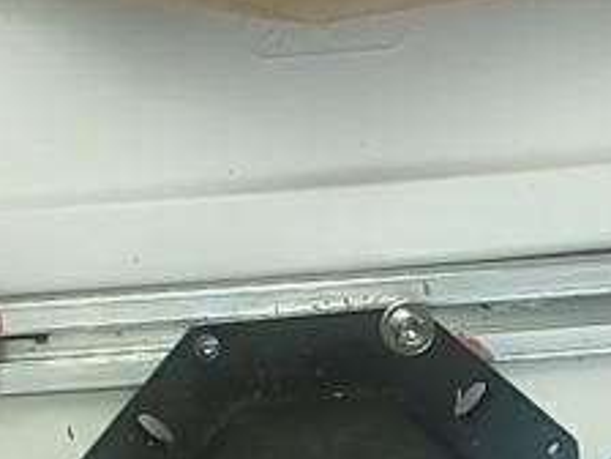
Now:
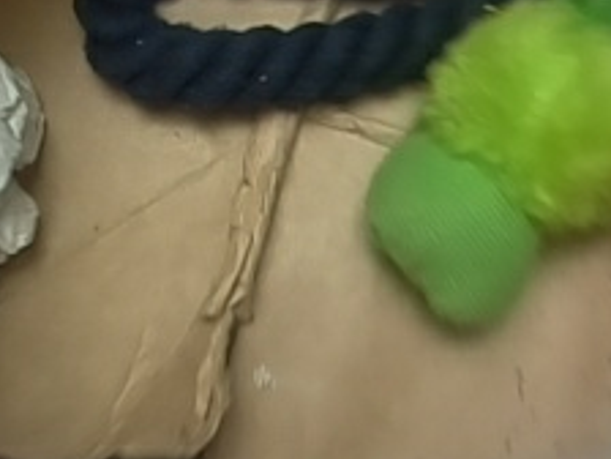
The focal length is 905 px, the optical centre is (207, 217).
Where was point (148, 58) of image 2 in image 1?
out of view
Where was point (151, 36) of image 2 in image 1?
out of view
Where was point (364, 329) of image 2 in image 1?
out of view
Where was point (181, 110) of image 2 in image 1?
out of view
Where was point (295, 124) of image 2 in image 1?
out of view
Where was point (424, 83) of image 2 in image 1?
out of view
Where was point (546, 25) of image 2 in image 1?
out of view
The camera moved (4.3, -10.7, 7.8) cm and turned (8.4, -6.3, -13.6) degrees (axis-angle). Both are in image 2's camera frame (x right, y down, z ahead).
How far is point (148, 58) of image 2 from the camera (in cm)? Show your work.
In image 1: out of view, so can't triangulate
Depth by eye ≈ 21.3 cm
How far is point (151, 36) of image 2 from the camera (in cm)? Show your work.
In image 1: out of view, so can't triangulate
Depth by eye ≈ 21.3 cm
